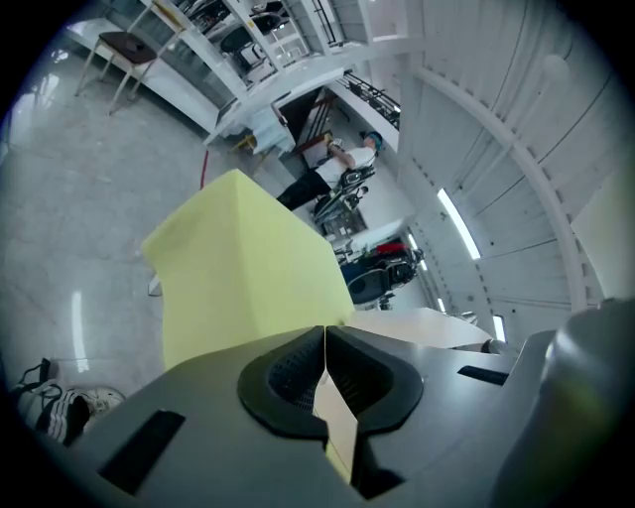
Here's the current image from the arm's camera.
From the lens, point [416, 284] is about 15 ft away.
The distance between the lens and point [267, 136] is 4 ft.
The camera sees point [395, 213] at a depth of 13 ft.
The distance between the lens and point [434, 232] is 11 ft.
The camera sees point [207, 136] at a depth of 4 ft.
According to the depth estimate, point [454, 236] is 8 ft from the camera.
